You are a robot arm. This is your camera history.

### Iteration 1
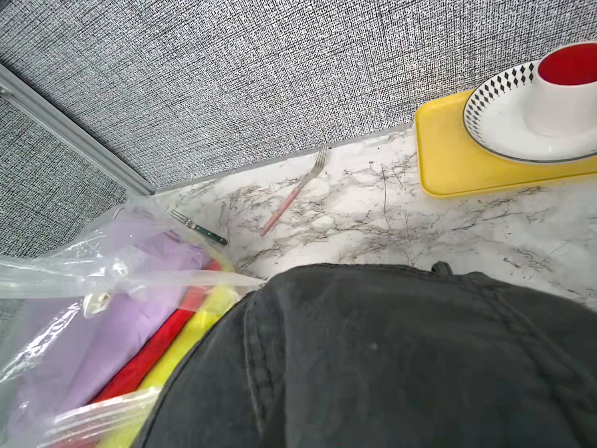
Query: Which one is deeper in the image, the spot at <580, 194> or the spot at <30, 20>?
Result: spot at <30, 20>
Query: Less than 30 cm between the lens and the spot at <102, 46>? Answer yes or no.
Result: no
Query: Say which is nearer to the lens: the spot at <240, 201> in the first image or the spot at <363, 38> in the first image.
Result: spot at <363, 38> in the first image

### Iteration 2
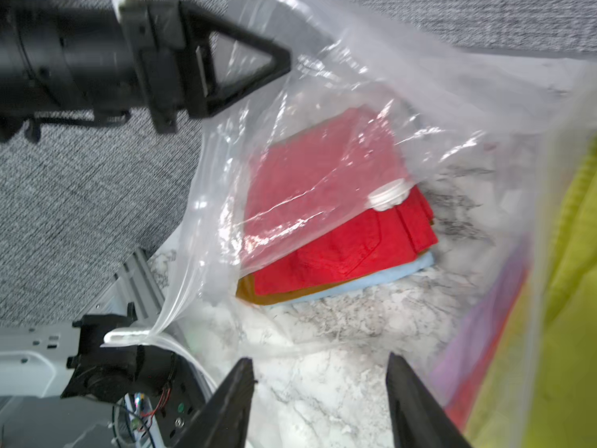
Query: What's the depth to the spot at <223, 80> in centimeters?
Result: 19.9
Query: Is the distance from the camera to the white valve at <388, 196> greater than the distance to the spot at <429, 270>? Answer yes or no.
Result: no
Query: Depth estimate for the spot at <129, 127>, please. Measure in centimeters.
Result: 58.0
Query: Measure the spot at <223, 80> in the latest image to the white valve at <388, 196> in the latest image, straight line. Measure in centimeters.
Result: 15.9
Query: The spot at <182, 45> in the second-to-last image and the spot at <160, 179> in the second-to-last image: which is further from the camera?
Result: spot at <160, 179> in the second-to-last image
